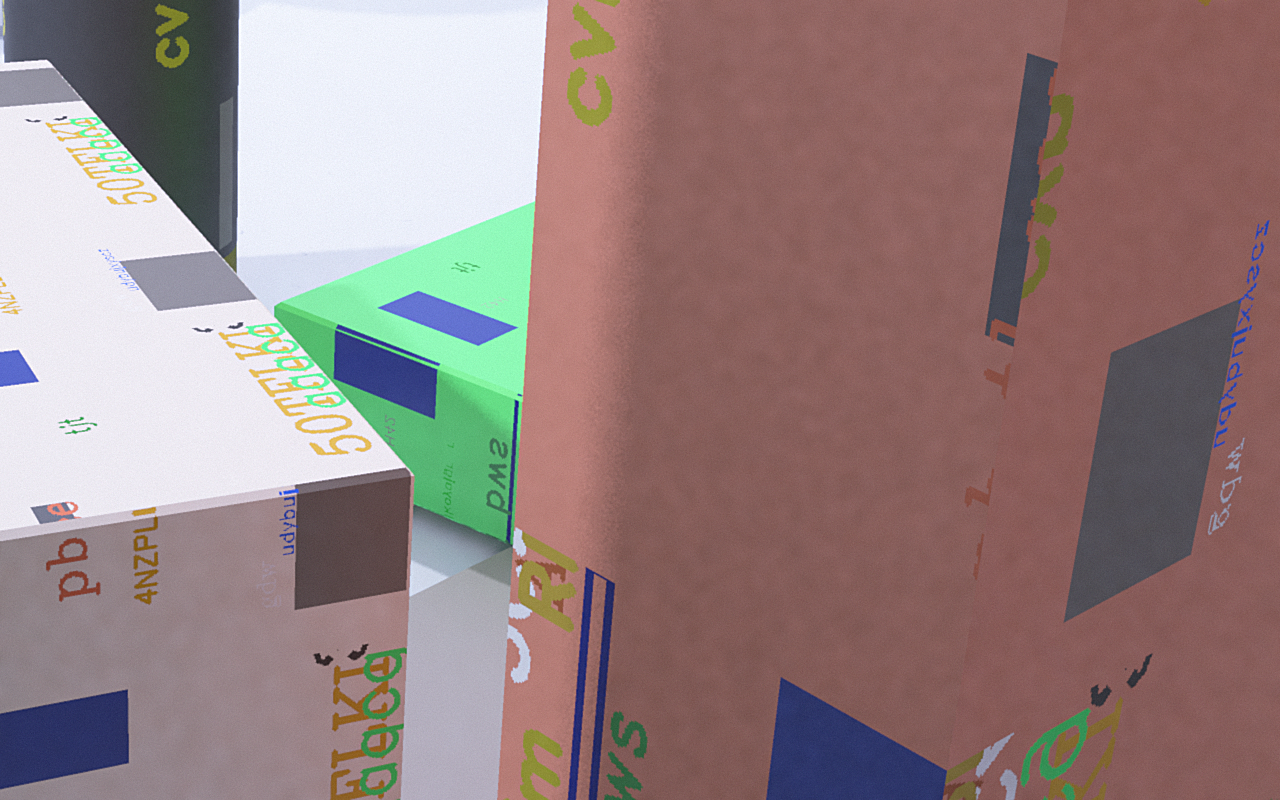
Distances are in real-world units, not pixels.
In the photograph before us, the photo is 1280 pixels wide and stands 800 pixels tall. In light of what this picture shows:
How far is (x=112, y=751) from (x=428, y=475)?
143mm

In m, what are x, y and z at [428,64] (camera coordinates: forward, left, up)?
(0.637, 0.056, 0.088)

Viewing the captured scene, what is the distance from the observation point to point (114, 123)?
441mm

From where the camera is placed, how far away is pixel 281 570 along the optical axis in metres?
0.265

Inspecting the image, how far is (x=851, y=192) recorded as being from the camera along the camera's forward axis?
196 mm

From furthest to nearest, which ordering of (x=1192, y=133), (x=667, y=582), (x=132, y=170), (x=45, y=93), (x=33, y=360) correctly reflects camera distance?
(x=45, y=93) → (x=132, y=170) → (x=33, y=360) → (x=667, y=582) → (x=1192, y=133)

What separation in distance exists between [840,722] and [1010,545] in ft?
0.082

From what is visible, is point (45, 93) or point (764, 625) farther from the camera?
point (45, 93)

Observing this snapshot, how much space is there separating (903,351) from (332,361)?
8.84 inches

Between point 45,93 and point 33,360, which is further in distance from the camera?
point 45,93

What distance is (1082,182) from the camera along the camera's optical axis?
187 mm

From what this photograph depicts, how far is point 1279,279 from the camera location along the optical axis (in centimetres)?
21.7

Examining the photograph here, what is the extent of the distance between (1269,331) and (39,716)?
0.439 ft

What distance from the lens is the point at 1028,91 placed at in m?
0.181

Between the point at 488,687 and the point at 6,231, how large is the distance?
97 mm

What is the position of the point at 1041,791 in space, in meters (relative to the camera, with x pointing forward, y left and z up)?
(0.219, -0.036, -0.035)

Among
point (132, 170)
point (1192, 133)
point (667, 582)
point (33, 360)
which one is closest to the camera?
point (1192, 133)

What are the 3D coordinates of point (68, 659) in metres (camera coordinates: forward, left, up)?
(0.258, 0.061, -0.028)

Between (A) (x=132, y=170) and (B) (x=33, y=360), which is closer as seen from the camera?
(B) (x=33, y=360)

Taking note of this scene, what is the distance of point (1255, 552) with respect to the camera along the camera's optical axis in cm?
23.4

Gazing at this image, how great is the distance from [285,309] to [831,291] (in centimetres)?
22.5

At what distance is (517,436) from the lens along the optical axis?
0.389m

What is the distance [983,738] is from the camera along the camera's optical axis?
8.18 inches
